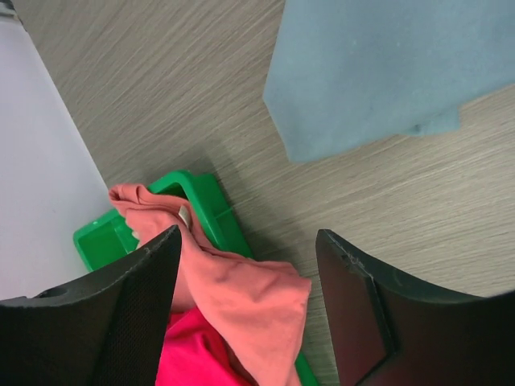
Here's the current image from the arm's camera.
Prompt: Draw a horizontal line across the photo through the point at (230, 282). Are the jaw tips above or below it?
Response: above

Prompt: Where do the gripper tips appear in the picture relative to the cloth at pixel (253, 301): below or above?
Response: above

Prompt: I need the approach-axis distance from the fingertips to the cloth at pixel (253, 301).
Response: 2.8 centimeters

